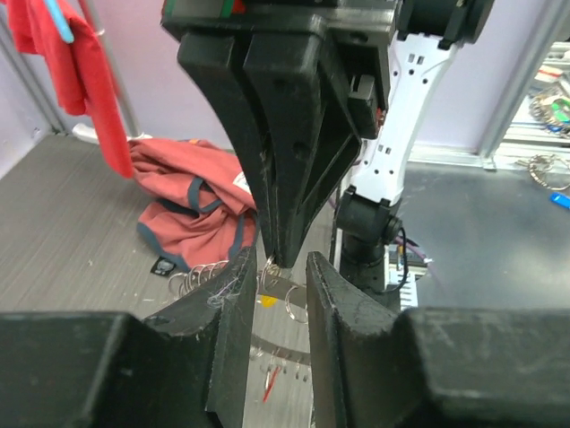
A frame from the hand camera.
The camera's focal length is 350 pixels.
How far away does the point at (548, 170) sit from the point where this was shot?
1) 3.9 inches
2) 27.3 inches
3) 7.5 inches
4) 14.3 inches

2) 27.3 inches

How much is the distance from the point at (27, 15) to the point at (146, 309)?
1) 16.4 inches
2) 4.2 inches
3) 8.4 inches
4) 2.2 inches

1) 16.4 inches

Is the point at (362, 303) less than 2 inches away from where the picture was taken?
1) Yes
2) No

2) No

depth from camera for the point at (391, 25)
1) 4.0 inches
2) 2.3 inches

1) 4.0 inches

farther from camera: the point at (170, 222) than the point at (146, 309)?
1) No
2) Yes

2) Yes

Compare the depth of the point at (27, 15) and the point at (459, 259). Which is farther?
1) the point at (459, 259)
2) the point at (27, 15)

1) the point at (459, 259)

